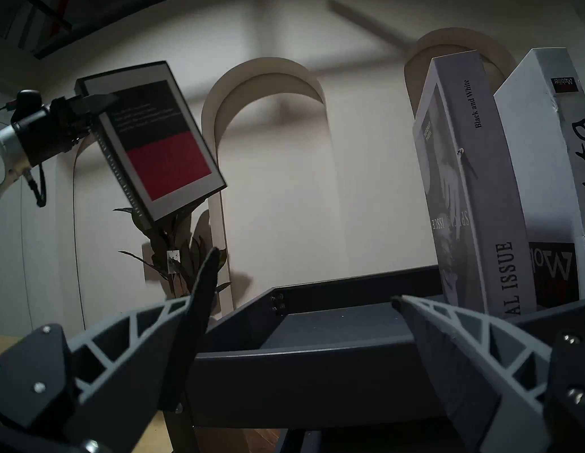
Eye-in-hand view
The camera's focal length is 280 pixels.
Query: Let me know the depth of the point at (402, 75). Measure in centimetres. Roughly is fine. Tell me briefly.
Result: In camera coordinates, the point at (402, 75) has a depth of 153 centimetres.
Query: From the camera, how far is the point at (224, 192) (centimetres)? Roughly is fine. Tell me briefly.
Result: The point at (224, 192) has a depth from the camera of 188 centimetres.
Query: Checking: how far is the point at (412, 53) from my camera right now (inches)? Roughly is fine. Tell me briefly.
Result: Along the camera's viewing axis, the point at (412, 53) is 62 inches out.
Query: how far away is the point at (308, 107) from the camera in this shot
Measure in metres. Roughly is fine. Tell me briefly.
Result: The z-distance from the camera to the point at (308, 107) is 1.81 metres.
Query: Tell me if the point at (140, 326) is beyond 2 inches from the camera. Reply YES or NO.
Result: YES
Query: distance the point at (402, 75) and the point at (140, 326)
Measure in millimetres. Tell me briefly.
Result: The point at (402, 75) and the point at (140, 326) sit about 1864 millimetres from each other.
